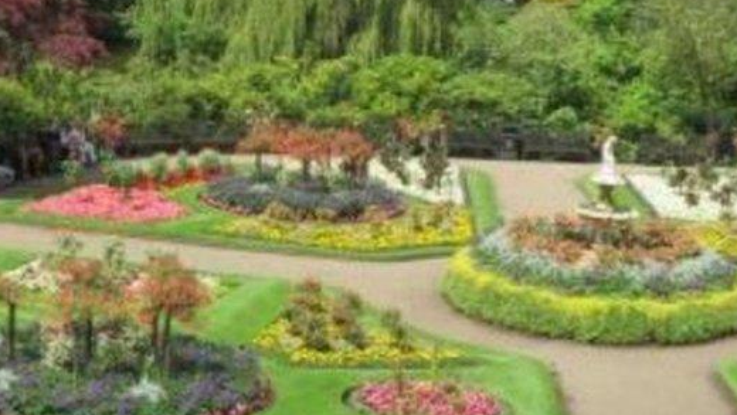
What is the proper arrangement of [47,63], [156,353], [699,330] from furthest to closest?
[47,63] → [699,330] → [156,353]

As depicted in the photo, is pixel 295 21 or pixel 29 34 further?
pixel 295 21

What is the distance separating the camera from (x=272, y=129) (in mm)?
45269

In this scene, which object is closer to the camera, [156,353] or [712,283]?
[156,353]

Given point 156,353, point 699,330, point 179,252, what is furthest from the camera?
point 179,252

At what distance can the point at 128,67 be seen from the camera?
61.0 metres

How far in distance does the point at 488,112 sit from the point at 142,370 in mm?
31821

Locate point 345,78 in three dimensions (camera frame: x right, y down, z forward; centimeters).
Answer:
(-76, -419, 5618)

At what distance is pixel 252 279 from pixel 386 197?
753cm

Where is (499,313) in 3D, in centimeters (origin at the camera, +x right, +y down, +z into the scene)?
(250, 203, 3317)

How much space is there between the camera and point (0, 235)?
3939 centimetres

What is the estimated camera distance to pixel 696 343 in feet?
107

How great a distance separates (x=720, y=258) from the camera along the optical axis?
35.0 m

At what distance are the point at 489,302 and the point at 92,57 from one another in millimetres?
16792

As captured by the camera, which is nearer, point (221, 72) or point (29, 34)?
point (29, 34)

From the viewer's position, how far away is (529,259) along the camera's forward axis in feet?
111

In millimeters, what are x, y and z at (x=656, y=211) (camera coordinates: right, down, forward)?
(7505, 110, 45425)

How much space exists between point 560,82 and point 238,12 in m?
11.3

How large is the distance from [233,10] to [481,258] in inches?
1023

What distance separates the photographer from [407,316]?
33662 millimetres

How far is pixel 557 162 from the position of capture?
2151 inches

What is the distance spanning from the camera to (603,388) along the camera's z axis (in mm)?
29383

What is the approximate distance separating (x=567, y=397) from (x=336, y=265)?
33.3 ft
